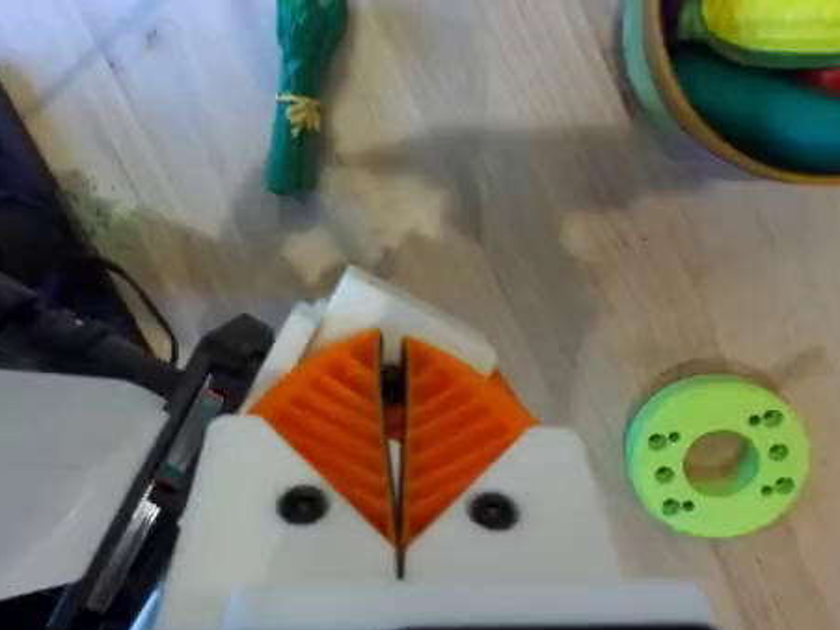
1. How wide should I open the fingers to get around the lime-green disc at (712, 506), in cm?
roughly 9.0 cm
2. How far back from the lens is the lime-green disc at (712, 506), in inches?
Around 14.1 in.
